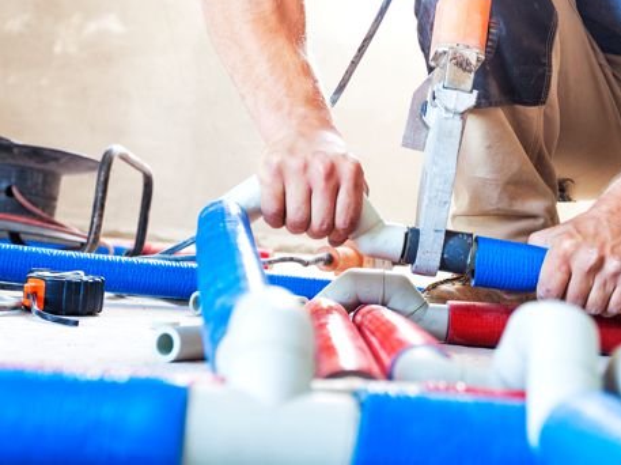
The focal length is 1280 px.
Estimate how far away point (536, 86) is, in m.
1.59
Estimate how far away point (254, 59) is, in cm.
125.2
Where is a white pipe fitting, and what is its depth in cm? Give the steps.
Position in the image: (548, 358)
Edges: (530, 445), (560, 302)
Size in pixels = √((560 − 530)² + (445 − 302)²) = 146 px
Physical size ≈ 8.3 cm
Distance from the camera = focal length × physical size ÷ size in pixels = 1280 × 8.3 ÷ 146 = 72.8 cm
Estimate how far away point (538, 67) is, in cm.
157.8
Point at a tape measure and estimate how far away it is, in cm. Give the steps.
Position in the image: (63, 295)
Edges: (23, 294), (103, 297)
Size in pixels = √((103 − 23)² + (297 − 294)²) = 80 px
Physical size ≈ 8.1 cm
Distance from the camera = focal length × physical size ÷ size in pixels = 1280 × 8.1 ÷ 80 = 129.6 cm
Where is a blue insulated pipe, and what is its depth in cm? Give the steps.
Position in the image: (224, 267)
Edges: (212, 363), (230, 201)
Size in pixels = √((230 − 212)² + (363 − 201)²) = 163 px
Physical size ≈ 12.0 cm
Distance from the camera = focal length × physical size ÷ size in pixels = 1280 × 12.0 ÷ 163 = 94.2 cm
